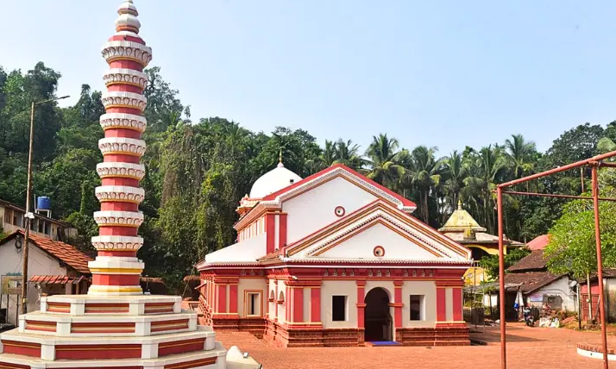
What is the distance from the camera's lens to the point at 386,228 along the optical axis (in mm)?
23796

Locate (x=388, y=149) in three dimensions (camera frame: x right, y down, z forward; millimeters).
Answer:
(8096, -3507, 63070)

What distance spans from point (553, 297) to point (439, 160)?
28.8 metres

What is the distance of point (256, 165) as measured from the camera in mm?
57179

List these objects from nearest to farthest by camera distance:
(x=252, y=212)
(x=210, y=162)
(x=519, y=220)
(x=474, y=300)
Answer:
1. (x=252, y=212)
2. (x=474, y=300)
3. (x=210, y=162)
4. (x=519, y=220)

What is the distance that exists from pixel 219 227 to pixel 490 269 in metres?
19.2

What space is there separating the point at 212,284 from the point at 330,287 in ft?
27.1

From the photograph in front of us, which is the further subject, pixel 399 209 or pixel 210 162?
pixel 210 162

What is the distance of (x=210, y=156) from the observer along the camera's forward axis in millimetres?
47252

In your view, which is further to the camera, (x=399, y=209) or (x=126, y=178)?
(x=399, y=209)

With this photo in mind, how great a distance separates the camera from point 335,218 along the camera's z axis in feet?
90.0

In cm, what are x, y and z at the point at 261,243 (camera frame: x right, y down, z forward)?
(-204, 262, 2781)

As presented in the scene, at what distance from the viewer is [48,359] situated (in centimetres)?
1214

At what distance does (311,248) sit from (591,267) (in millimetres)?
13831

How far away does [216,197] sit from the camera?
4515 cm

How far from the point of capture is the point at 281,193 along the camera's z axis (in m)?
26.9

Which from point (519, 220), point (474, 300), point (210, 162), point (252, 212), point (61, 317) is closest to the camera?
point (61, 317)

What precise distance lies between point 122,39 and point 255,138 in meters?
61.1

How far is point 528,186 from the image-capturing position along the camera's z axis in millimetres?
56922

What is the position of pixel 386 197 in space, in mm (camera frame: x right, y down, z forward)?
(3506, 601, 28232)

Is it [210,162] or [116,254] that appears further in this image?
[210,162]

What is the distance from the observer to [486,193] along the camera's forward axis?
60062 mm

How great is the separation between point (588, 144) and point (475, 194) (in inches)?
550
